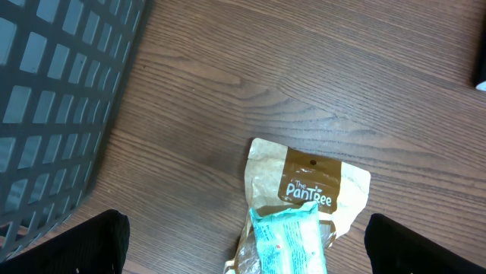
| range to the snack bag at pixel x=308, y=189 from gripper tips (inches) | 7.9 |
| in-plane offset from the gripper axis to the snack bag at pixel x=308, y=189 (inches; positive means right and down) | 2.9, 4.1 |
